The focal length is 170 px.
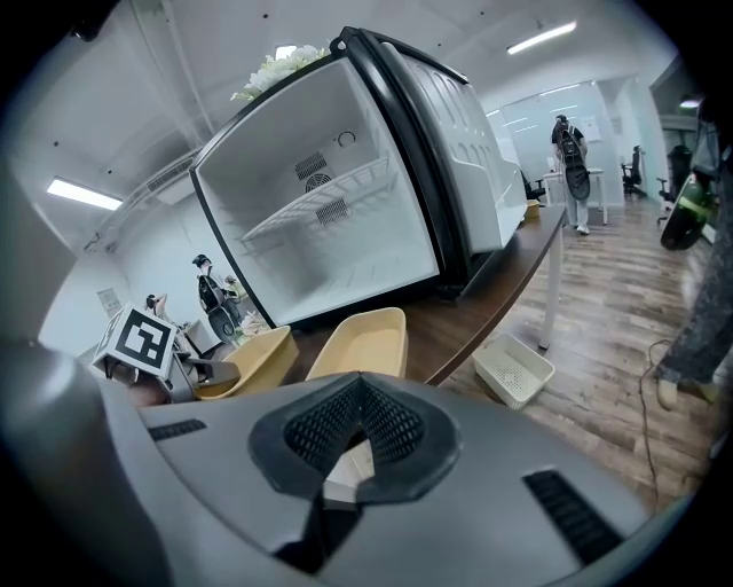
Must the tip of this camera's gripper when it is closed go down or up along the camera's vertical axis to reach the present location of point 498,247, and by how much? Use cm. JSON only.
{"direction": "up", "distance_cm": 11.4}

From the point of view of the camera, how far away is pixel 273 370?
0.198m

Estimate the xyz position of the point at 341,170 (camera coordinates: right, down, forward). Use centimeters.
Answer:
(-6.0, -31.9, 41.3)

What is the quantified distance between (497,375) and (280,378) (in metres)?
1.024

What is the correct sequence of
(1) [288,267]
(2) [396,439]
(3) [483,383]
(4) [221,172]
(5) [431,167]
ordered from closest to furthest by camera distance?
(2) [396,439], (5) [431,167], (4) [221,172], (1) [288,267], (3) [483,383]

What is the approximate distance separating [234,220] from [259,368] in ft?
1.145

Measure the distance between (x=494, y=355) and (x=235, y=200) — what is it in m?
1.311

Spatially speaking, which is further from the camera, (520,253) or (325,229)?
(325,229)

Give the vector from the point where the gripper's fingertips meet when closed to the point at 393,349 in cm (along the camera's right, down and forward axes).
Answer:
(5.0, 3.7, 14.0)

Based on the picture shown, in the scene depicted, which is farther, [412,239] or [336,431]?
[412,239]

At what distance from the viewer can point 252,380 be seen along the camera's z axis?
165 mm

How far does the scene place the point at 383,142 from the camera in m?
0.240

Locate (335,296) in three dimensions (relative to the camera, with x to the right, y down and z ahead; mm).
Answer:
(-67, 18, 392)

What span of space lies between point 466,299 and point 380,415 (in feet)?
0.841

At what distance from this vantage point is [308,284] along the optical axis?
53.7cm

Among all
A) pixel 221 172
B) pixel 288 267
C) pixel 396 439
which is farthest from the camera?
pixel 288 267

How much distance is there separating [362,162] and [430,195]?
28.4 cm

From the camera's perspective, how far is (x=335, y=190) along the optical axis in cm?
33.4

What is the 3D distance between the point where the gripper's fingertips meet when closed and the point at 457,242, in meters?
0.226

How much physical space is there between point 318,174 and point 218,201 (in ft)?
0.863

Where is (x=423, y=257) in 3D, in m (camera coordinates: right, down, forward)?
(0.109, -0.057, 0.308)

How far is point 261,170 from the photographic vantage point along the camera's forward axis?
1.324 ft

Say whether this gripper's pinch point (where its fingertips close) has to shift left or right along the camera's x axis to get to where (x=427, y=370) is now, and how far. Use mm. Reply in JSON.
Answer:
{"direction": "right", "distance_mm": 85}

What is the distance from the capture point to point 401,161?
9.00 inches

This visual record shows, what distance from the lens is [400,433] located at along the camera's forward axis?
2.86 inches

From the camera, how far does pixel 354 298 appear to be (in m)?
0.339

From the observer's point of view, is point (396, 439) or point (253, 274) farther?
point (253, 274)
